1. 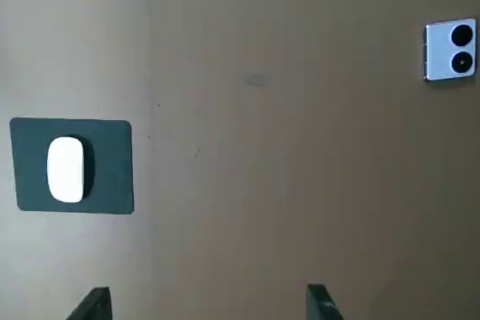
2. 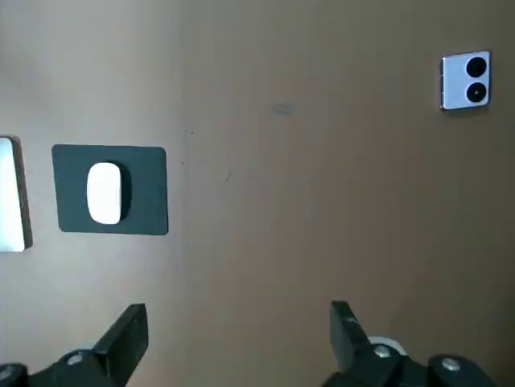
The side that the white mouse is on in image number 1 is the left.
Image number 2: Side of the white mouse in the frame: left.
